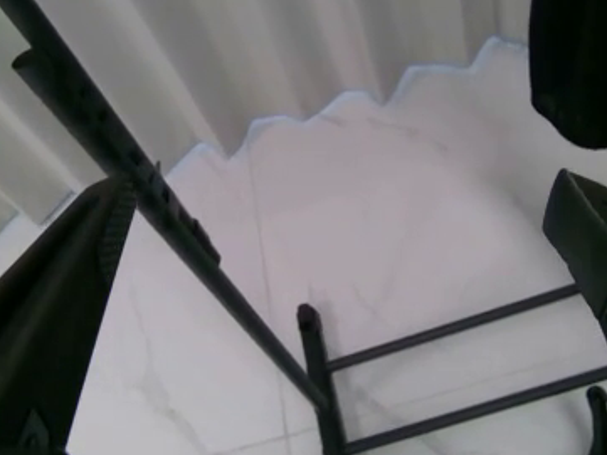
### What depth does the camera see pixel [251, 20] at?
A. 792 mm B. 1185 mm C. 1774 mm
B. 1185 mm

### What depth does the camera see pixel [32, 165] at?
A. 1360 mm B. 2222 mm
A. 1360 mm

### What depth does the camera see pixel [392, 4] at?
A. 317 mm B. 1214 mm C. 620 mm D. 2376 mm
B. 1214 mm

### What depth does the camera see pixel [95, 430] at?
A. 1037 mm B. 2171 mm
A. 1037 mm

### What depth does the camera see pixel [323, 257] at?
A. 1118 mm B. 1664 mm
A. 1118 mm

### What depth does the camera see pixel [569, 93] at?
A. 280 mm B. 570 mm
B. 570 mm

